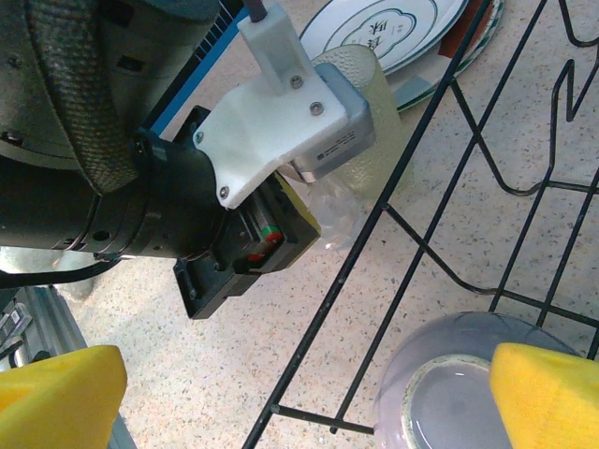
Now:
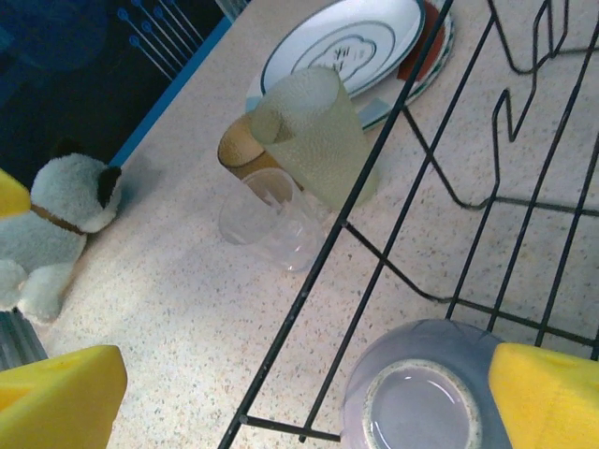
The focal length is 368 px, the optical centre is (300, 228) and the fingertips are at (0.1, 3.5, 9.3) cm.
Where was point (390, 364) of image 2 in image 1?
[433, 358]
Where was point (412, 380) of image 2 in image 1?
[461, 376]
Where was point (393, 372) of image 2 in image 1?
[436, 367]
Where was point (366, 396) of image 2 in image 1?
[405, 390]
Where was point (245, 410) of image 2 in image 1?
[277, 399]
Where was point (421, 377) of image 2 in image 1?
[469, 373]
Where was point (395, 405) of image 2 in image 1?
[439, 402]
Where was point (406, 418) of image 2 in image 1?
[451, 416]
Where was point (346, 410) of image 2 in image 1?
[382, 403]
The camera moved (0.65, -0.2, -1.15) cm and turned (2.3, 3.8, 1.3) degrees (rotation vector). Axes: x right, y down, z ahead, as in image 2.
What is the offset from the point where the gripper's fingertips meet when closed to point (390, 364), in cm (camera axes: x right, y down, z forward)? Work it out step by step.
In image 1: (433, 358)
Lens distortion: small
Corrected for the turn = (433, 358) rotated by (-2.3, -3.8, -1.3) degrees = (411, 369)
Parallax in x = 411 - 390 = 21 px
Pixels from centre = 411 - 300 = 111 px
Depth = (focal length * move right - pixels from centre * move ahead) / parallax = (368 * 0.65 - 111 * (-1.15)) / 21 = (239.2 - (-127.65)) / 21 = 366.85 / 21 = 17.5 cm
Right of the camera = (x - centre x) * depth / focal length = (390 - 300) * 17.5 / 368 = 4.3 cm
Down from the camera = (y - centre y) * depth / focal length = (364 - 228) * 17.5 / 368 = 6.5 cm
From the fingertips = (right, down, depth) - fingertips = (4.3, 6.5, 17.5) - (0.1, 3.5, 9.3) = (4.2, 3.0, 8.2) cm
Is that point where the fingertips would close? no
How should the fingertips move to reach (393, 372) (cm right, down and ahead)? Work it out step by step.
In image 1: (436, 367)
Lens distortion: small
Corrected for the turn = (436, 367) rotated by (-2.3, -3.8, -1.3) degrees = (414, 378)
Parallax in x = 414 - 393 = 21 px
Pixels from centre = 414 - 300 = 114 px
Depth = (focal length * move right - pixels from centre * move ahead) / parallax = (368 * 0.65 - 114 * (-1.15)) / 21 = (239.2 - (-131.1)) / 21 = 370.3 / 21 = 17.6 cm
Right of the camera = (x - centre x) * depth / focal length = (393 - 300) * 17.6 / 368 = 4.4 cm
Down from the camera = (y - centre y) * depth / focal length = (372 - 228) * 17.6 / 368 = 6.9 cm
From the fingertips = (right, down, depth) - fingertips = (4.4, 6.9, 17.6) - (0.1, 3.5, 9.3) = (4.3, 3.4, 8.3) cm
Is that point where the fingertips would close? no
